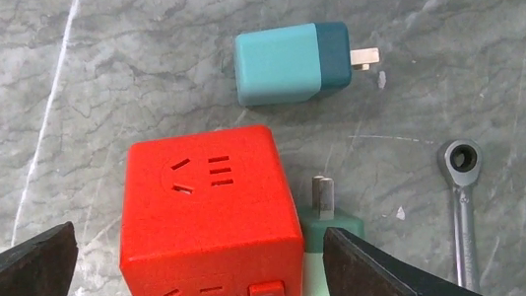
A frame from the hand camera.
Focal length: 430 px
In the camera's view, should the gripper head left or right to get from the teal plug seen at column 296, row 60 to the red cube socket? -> left
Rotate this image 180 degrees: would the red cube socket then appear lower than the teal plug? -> no
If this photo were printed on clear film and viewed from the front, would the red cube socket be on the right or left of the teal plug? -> left
